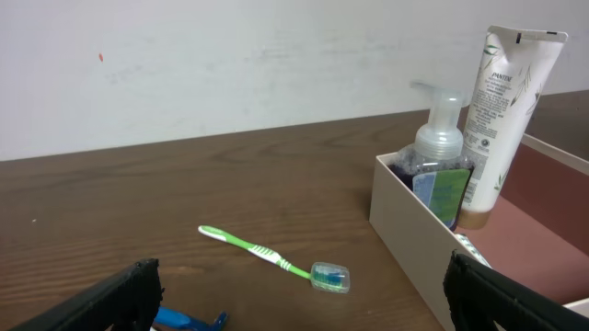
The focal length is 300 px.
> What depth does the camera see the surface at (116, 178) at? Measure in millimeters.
Approx. 480 millimeters.
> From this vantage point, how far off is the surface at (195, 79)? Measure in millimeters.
Approx. 551 millimeters.
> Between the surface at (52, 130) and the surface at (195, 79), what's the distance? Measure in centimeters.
Approx. 28.2 centimeters.
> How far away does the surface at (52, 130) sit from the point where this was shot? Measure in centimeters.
Approx. 54.9 centimeters.
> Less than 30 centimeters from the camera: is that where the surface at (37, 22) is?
No.
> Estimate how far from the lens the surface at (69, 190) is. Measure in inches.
Approx. 18.0 inches.
